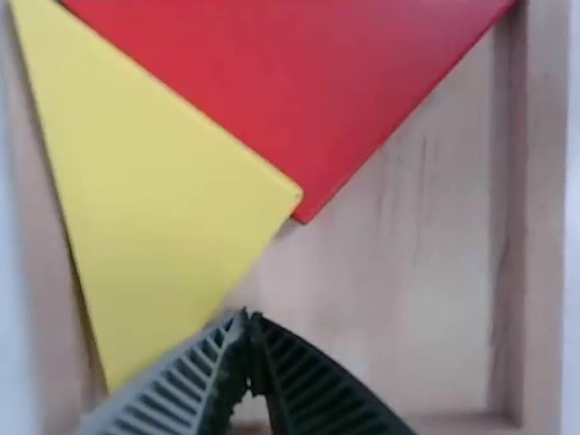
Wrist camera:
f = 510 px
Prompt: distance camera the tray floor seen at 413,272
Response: 12.5 cm.

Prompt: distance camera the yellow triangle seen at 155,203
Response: 11.2 cm.

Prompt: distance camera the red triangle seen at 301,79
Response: 11.3 cm.

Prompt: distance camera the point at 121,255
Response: 11.3 cm.

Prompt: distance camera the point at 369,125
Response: 11.6 cm.

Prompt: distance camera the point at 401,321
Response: 12.6 cm.

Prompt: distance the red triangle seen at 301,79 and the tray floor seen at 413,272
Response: 5.3 cm.

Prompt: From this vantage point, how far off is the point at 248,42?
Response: 11.2 cm.

